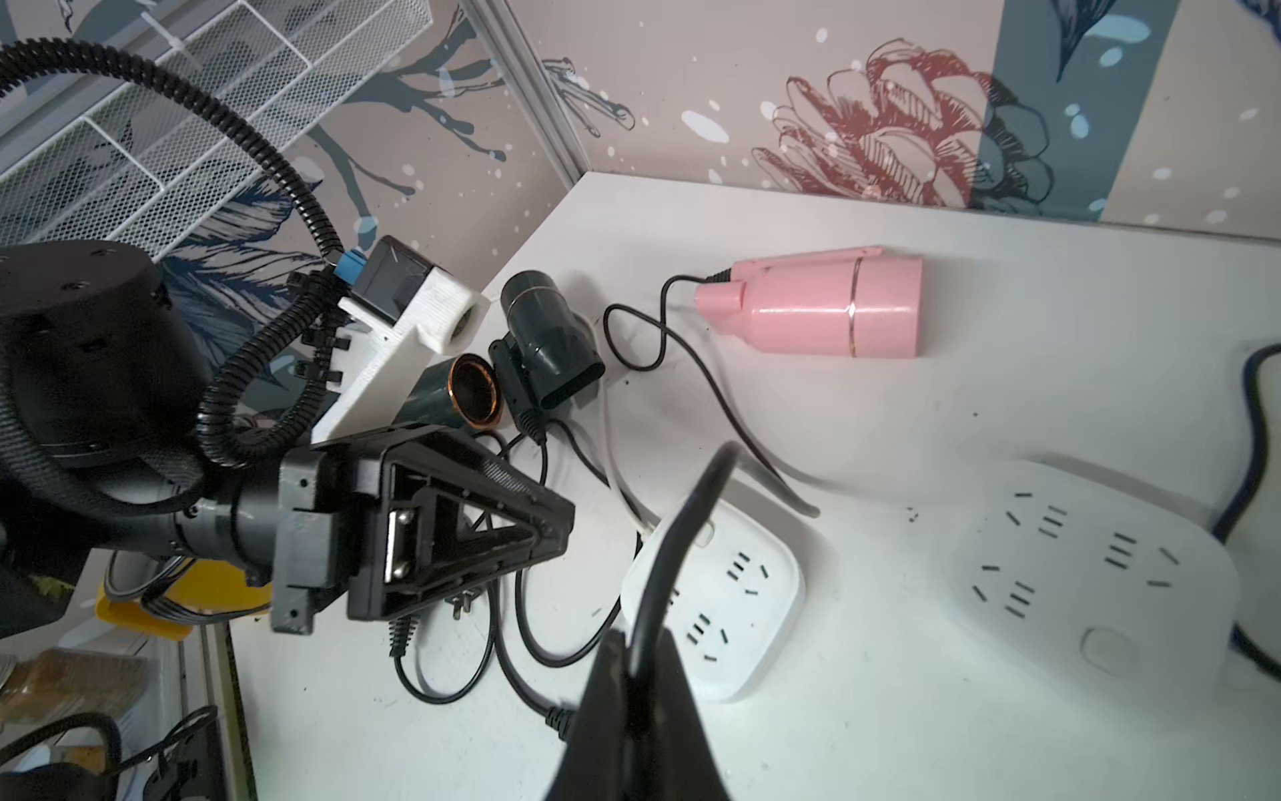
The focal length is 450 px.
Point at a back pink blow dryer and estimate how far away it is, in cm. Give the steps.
Position in the image: (834, 302)
Endpoints: (696, 293), (918, 304)
Span in pixels = √((918 - 696)² + (304 - 293)²) = 222 px
Physical span ≈ 15.2 cm
Distance from the camera = focal length × physical span / span in pixels = 450 × 15.2 / 222 = 30.8 cm
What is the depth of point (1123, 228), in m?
0.331
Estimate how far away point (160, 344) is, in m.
0.166
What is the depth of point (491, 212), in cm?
68.1
